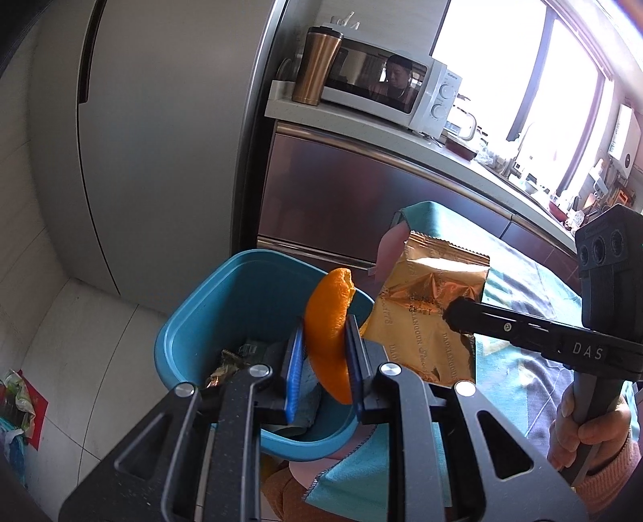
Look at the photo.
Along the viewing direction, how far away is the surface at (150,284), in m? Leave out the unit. 0.694
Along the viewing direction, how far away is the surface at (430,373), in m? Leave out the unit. 0.139
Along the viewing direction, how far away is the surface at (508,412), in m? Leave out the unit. 0.146
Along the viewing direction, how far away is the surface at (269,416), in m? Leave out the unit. 0.066
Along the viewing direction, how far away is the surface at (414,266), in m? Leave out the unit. 0.159
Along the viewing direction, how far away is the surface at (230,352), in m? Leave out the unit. 0.312
